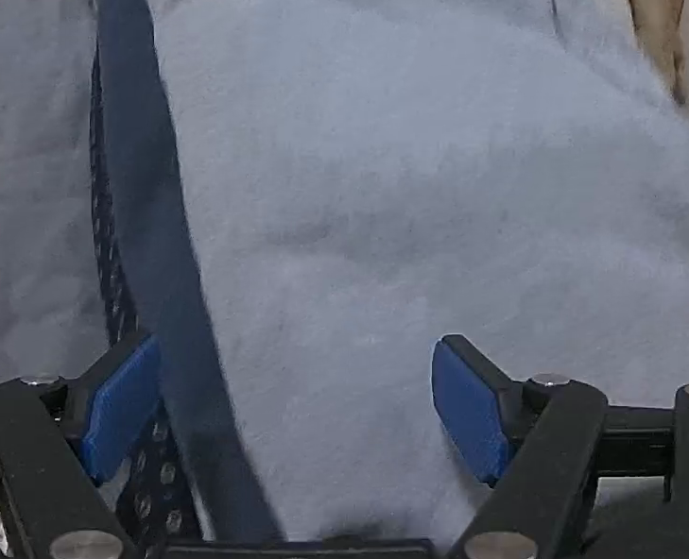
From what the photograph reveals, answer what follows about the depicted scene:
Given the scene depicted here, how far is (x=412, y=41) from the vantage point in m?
0.257

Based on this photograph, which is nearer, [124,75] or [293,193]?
[293,193]

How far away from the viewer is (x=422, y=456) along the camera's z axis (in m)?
0.155

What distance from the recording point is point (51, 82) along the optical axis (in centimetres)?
43.6

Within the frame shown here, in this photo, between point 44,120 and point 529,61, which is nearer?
point 529,61

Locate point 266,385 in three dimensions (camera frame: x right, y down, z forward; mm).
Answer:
(-18, 25, 162)

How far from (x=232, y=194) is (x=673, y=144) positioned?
164 mm

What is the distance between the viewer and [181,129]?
22.0cm

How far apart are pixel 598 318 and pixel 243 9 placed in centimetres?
17.0

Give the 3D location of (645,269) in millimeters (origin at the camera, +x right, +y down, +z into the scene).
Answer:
(93, -1, 206)

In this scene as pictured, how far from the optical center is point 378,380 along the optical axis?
0.166 meters

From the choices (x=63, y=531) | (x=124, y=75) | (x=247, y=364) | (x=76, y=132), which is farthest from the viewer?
(x=76, y=132)

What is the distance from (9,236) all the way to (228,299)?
0.642ft

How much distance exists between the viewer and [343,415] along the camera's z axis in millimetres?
159

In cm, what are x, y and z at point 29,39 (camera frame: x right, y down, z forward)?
(-24.1, -17.9, 48.2)

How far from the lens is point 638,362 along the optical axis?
0.601 feet

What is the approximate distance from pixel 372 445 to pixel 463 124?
11.6cm

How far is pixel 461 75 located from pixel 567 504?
0.203 meters

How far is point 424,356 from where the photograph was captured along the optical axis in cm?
17.2

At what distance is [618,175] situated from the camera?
0.740 ft

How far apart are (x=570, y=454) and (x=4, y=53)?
19.73 inches

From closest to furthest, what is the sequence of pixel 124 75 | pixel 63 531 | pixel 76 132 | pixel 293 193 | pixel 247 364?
pixel 63 531, pixel 247 364, pixel 293 193, pixel 124 75, pixel 76 132

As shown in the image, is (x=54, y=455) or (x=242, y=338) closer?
(x=54, y=455)
